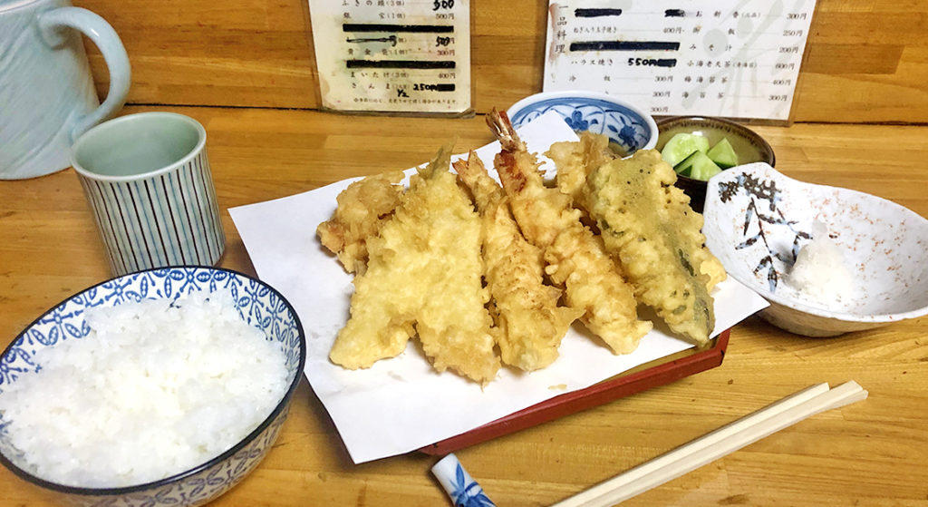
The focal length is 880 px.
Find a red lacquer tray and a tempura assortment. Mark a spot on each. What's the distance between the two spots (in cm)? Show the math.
Red lacquer tray: pixel (594, 394), depth ≈ 39.0 cm
Tempura assortment: pixel (519, 258), depth ≈ 42.0 cm
Gap across the image ≈ 6.8 cm
Depth gap = 42.0 - 39.0 = 3.0 cm
Straight-line distance = √(gap across the image² + depth gap²) = √(6.8² + 3.0²) = 7.4 cm
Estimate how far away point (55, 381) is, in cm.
36.2
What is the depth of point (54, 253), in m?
0.500
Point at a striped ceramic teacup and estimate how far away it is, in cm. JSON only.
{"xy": [151, 190], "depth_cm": 41.8}
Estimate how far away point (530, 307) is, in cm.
40.3
